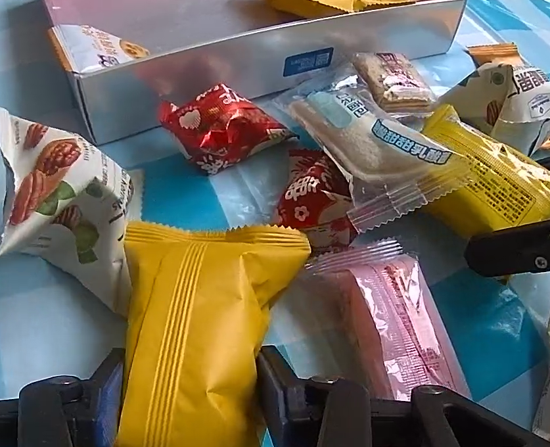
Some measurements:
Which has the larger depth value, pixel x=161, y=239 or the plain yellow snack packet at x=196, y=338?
Pixel x=161, y=239
